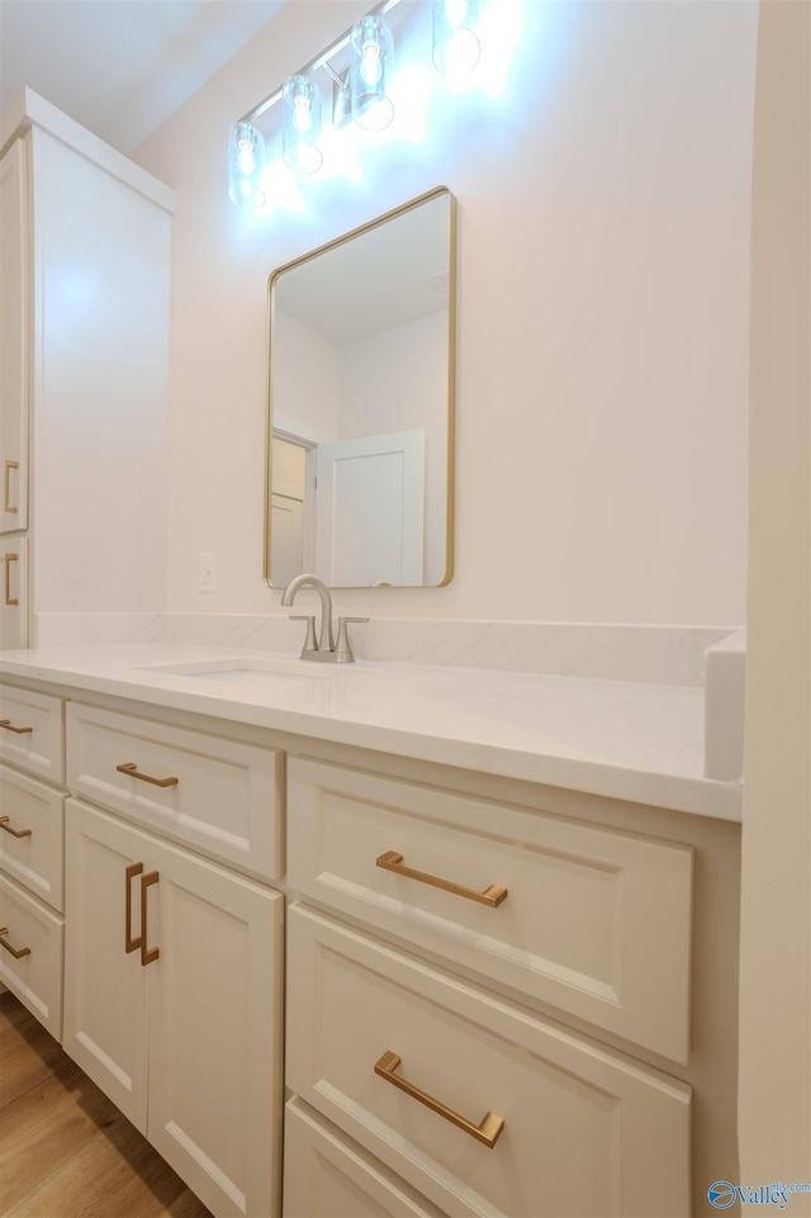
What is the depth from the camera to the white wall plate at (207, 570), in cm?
169.3
